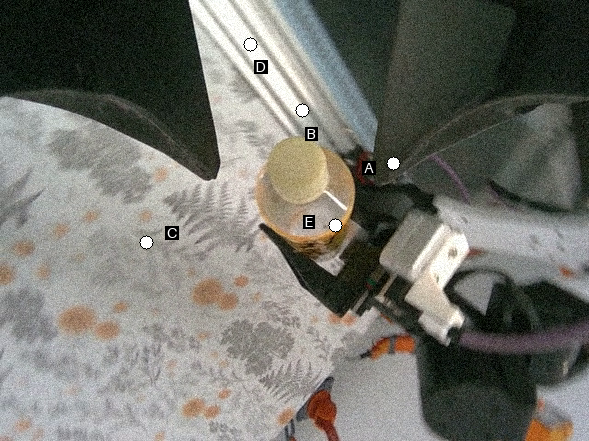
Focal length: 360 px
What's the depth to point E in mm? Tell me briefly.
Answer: The depth of point E is 216 millimetres.
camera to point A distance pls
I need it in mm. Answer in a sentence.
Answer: The z-distance from the camera to point A is 119 millimetres.
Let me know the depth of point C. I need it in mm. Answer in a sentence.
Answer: Relative to the camera, point C sits at a depth of 480 millimetres.
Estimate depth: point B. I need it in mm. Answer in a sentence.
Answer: The estimated depth of point B from the camera is 531 millimetres.
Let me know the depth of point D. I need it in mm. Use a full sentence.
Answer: The camera's distance to point D comes out to 463 millimetres.
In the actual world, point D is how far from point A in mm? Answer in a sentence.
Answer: In the real scene, point D and point A are separated by 412 millimetres, point to point.
